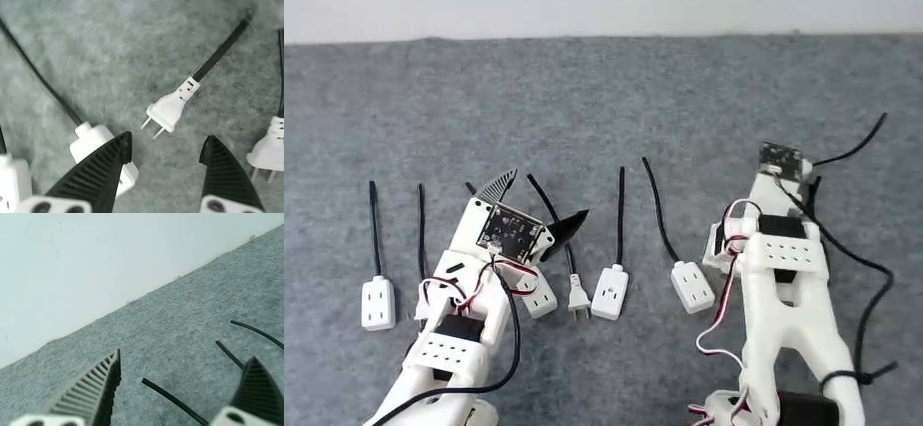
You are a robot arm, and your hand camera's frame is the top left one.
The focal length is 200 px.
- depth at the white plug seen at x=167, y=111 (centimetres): 14.4
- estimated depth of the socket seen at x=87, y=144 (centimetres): 14.8
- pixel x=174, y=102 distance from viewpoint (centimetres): 14.2
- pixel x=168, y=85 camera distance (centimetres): 15.3
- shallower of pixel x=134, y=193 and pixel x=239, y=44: pixel x=239, y=44
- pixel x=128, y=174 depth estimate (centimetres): 15.2
